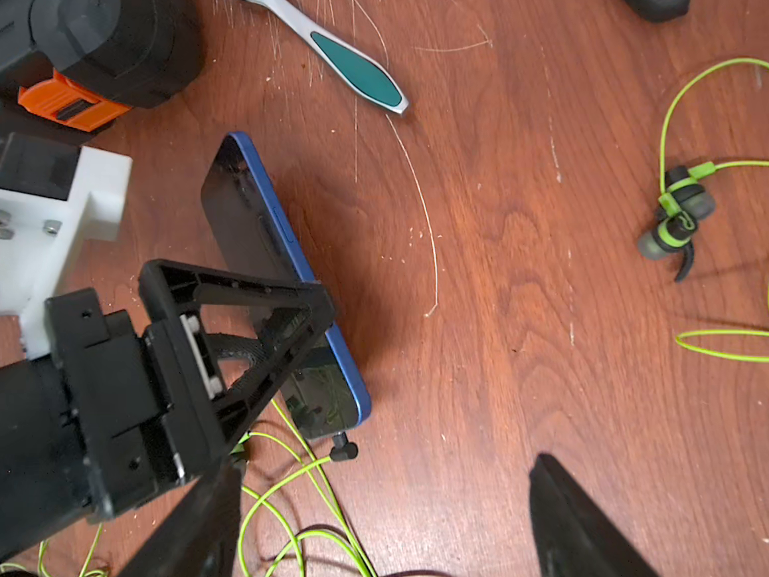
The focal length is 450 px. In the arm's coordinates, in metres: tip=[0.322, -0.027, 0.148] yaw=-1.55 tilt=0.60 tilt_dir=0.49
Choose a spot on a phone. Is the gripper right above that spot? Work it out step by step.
Phone: pixel (326, 395)
Where the gripper would land: (470, 356)
Error right in the image ~ -0.065 m
Error up in the image ~ -0.017 m
Image right, in the arm's axes = (cos(yaw), sin(yaw)) = (cos(-1.55), sin(-1.55)) = (0.021, -1.000)
Image up, in the arm's axes = (-sin(yaw), cos(yaw)) = (1.000, 0.021)
Move = error right * image right + error up * image up = -0.065 * (0.021, -1.000) + (-0.017) * (1.000, 0.021) = (-0.018, 0.065) m
New position = tip + move = (0.322, -0.027) + (-0.018, 0.065) = (0.304, 0.038) m
Distance to move = sqrt((-0.018)**2 + 0.065**2) = 0.067 m
Lined up (within 0.02 m)? 0.067 >= 0.02, so no
